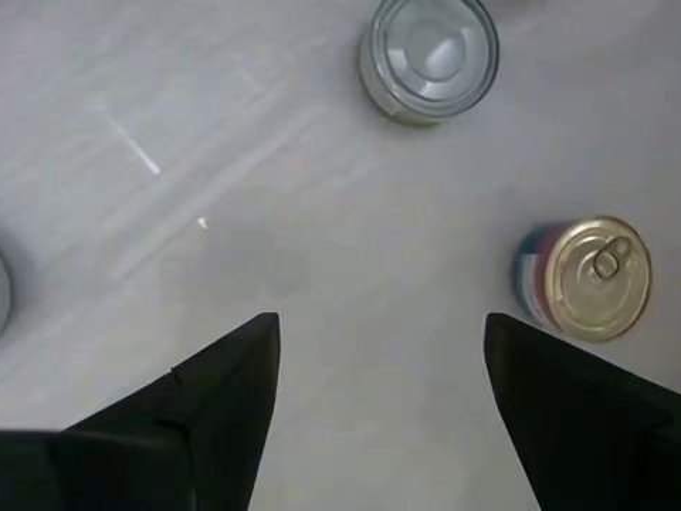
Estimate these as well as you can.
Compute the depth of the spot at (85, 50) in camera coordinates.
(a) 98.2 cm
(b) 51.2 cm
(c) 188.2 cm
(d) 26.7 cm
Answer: d
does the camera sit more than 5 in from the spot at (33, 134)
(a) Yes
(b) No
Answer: a
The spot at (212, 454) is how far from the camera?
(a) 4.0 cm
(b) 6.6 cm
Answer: b
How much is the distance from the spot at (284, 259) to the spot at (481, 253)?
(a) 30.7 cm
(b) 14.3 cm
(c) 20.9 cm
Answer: b
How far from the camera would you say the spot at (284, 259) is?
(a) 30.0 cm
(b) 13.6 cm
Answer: a
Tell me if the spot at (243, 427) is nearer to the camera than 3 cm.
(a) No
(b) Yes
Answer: a
